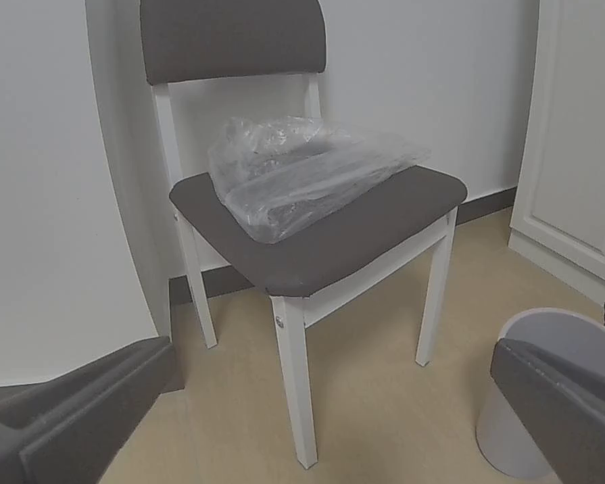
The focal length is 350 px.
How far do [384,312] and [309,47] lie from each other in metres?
0.68

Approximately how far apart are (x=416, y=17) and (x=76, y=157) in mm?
888

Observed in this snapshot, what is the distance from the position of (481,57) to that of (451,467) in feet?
3.67

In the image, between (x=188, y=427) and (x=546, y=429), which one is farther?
(x=188, y=427)

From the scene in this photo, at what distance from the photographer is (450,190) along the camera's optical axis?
514 mm

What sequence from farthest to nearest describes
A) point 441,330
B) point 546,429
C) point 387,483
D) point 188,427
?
point 441,330
point 188,427
point 387,483
point 546,429

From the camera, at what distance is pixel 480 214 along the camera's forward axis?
1287mm

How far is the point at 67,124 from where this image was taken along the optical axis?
42.9cm

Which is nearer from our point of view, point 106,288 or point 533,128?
point 106,288

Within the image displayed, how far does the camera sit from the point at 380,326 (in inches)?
34.52

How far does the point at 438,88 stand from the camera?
94.1 cm

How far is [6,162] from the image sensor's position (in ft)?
1.37

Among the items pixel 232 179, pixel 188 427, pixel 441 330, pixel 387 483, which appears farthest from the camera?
pixel 441 330

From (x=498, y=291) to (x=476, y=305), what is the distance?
9.9cm

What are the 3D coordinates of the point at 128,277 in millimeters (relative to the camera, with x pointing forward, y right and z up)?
(578, -298, -68)

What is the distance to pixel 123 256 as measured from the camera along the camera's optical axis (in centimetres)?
55.7

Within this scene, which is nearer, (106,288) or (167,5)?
(167,5)

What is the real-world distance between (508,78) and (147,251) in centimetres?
125.3

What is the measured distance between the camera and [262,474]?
58.0cm

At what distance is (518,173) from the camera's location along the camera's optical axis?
1.28m

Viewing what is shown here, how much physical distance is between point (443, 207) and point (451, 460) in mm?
460

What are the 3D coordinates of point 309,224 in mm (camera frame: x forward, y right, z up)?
(414, 8, 21)

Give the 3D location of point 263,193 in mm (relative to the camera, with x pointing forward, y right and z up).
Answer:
(393, -45, 53)
